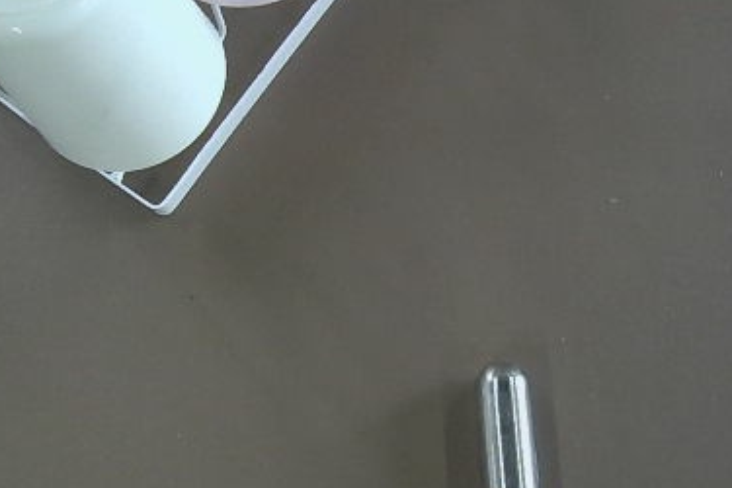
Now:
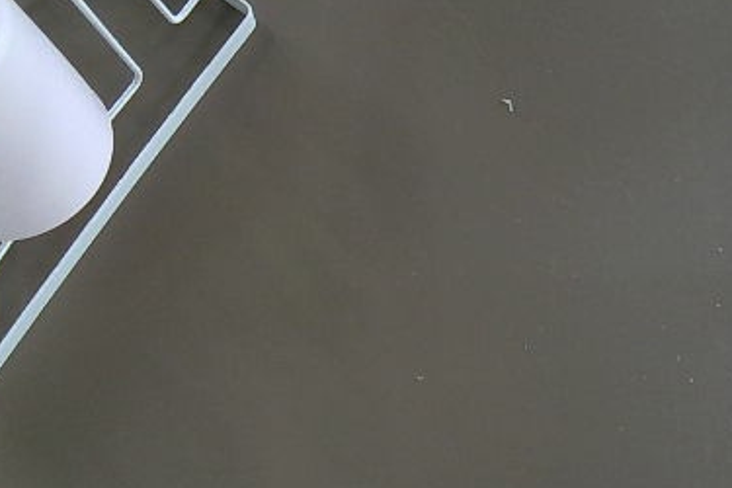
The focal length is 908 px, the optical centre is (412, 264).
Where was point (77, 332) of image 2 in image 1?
[274, 144]
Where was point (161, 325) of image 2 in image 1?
[356, 139]
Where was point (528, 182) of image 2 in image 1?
[723, 11]
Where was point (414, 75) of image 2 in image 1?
out of view
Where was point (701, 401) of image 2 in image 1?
out of view
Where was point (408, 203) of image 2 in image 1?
[602, 29]
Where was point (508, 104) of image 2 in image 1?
out of view
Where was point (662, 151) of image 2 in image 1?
out of view
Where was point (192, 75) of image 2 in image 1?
out of view
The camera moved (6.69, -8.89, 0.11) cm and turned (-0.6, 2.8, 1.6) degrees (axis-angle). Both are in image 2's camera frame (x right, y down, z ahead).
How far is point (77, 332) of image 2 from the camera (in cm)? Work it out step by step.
Match in image 1: (274, 144)
Lens distortion: small
Without the rotation = (274, 144) rotated by (0.6, -2.8, -1.6) degrees = (225, 138)
Shift in y = 138 − 332 = -194 px
Pixels from centre = 138 − 264 = -126 px
Depth = (focal length × move down − pixels from centre × move ahead) ÷ shift = (908 × (-8.89) − (-126) × 0.11) ÷ (-194) = (-8072.12 − (-13.86)) ÷ (-194) = -8058.26 ÷ (-194) = 41.5 cm
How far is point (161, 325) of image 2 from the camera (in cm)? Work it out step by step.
Match in image 1: (356, 139)
Lens distortion: small
Without the rotation = (356, 139) rotated by (0.6, -2.8, -1.6) degrees = (308, 131)
Shift in y = 131 − 325 = -194 px
Pixels from centre = 131 − 264 = -133 px
Depth = (focal length × move down − pixels from centre × move ahead) ÷ shift = (908 × (-8.89) − (-133) × 0.11) ÷ (-194) = (-8072.12 − (-14.63)) ÷ (-194) = -8057.49 ÷ (-194) = 41.5 cm
